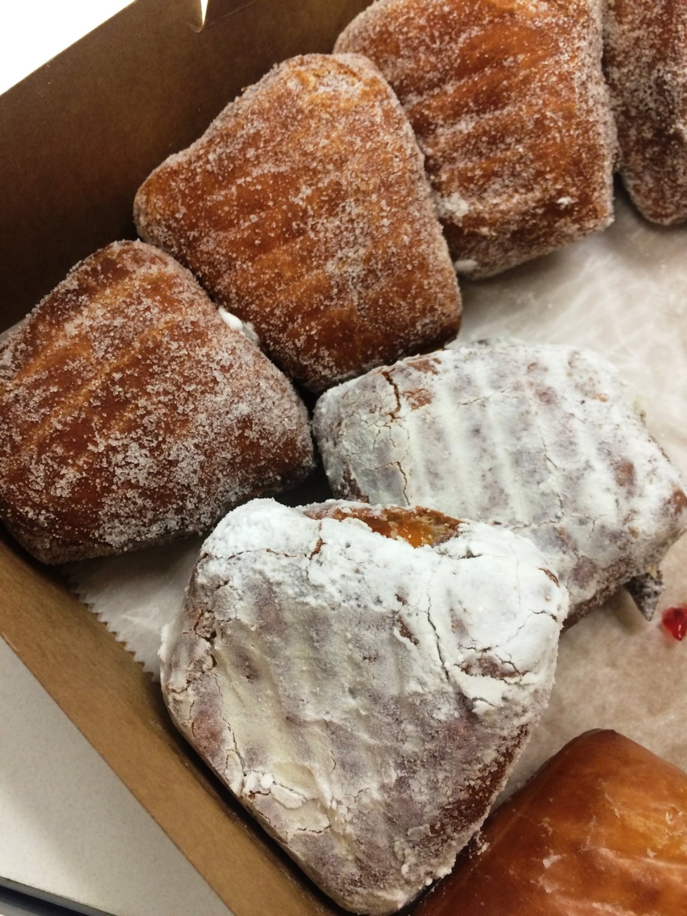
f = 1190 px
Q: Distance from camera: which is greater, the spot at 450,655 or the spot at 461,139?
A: The spot at 461,139
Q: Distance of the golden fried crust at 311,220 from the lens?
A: 35.0 cm
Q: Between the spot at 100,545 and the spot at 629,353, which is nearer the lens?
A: The spot at 100,545
